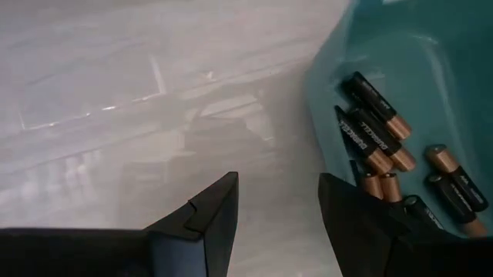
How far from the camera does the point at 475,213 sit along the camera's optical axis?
0.465 ft

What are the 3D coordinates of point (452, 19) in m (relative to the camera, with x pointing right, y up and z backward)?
(0.111, 0.066, -0.135)

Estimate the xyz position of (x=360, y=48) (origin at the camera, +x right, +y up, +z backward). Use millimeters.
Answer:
(64, 53, -141)

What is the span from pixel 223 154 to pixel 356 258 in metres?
0.078

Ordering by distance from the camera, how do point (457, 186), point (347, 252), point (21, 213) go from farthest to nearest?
point (457, 186)
point (21, 213)
point (347, 252)

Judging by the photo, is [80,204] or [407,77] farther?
[407,77]

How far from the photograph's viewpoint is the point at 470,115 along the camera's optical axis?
14.4 centimetres

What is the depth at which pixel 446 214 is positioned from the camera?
0.472 feet

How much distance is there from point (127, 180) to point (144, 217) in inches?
0.79

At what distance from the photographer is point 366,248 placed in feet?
0.220

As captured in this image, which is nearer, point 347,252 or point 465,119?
point 347,252

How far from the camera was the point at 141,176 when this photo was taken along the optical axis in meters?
0.124

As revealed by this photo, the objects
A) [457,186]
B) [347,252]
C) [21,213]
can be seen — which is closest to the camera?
[347,252]

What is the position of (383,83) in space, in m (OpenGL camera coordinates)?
(0.078, 0.033, -0.142)

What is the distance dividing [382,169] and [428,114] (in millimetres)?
47

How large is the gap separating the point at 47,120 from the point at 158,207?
0.221 ft

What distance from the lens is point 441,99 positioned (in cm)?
14.6

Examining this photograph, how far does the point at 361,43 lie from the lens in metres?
0.140

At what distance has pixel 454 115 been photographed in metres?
0.146

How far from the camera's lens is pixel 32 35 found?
4.61 inches

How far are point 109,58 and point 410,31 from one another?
0.544 feet

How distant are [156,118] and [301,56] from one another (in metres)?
0.084
